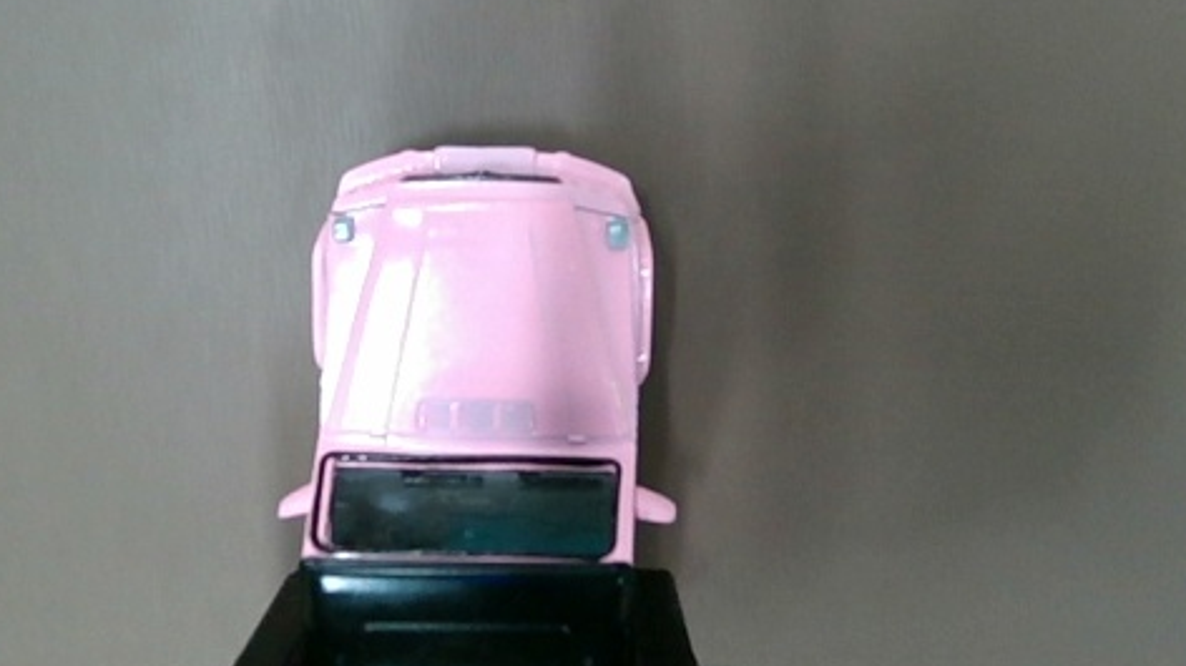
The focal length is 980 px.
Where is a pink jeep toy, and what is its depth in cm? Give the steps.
Position in the image: (483, 277)
Edges: (476, 557), (483, 149)
Size in pixels = √((483 − 476)² + (557 − 149)²) = 408 px
True size ≈ 6.0 cm
Depth = focal length × true size / size in pixels = 980 × 6.0 / 408 = 14.4 cm
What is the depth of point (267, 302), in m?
0.16
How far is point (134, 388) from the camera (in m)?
0.17
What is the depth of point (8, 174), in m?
0.16
